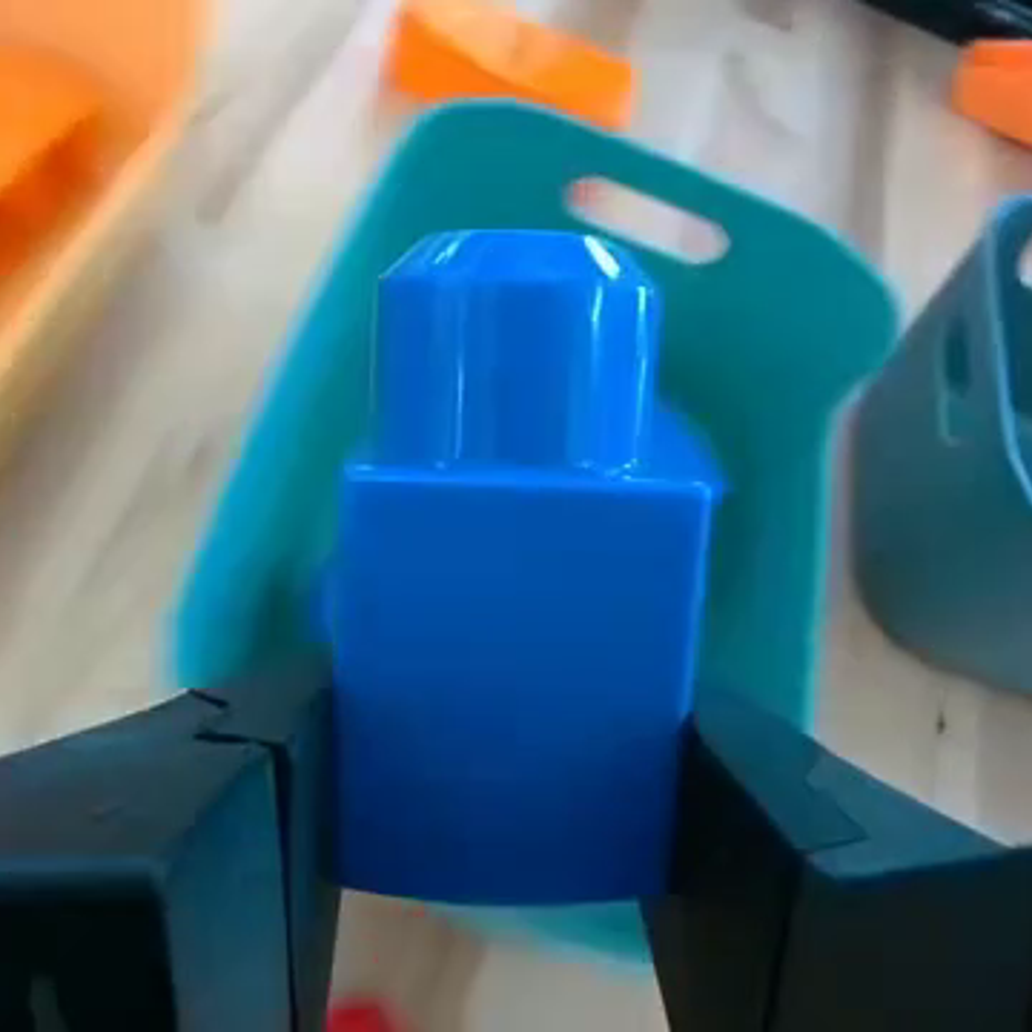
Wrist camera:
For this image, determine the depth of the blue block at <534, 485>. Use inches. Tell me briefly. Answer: In camera coordinates, the blue block at <534, 485> has a depth of 3.3 in.
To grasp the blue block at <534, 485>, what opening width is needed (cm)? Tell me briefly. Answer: For the blue block at <534, 485>, the width is 3.3 cm.
